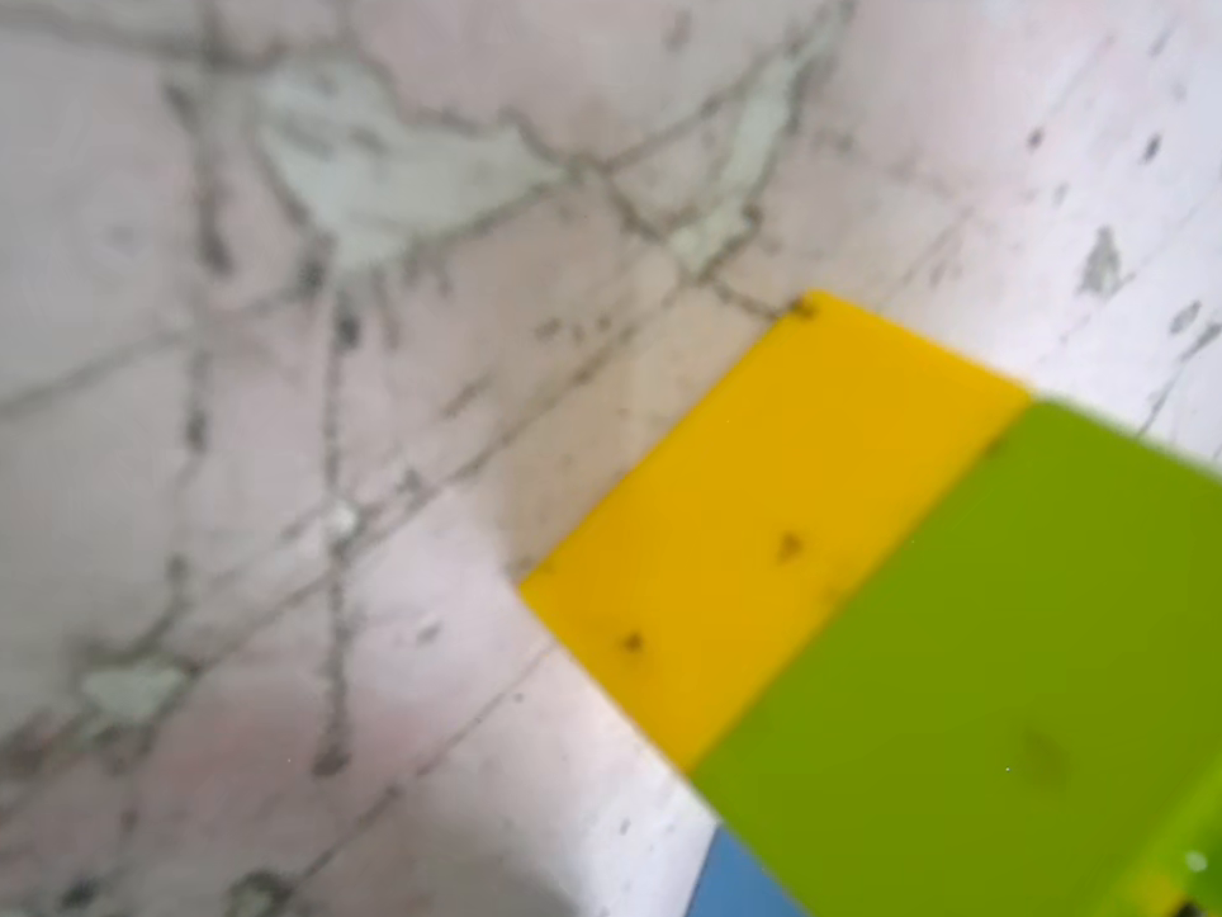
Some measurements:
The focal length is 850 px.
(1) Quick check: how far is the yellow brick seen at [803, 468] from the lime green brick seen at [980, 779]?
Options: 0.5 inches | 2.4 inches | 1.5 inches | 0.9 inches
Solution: 0.9 inches
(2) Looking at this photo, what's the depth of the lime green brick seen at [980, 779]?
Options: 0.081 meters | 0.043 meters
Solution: 0.043 meters
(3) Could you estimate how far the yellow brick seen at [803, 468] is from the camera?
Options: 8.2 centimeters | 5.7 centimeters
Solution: 5.7 centimeters
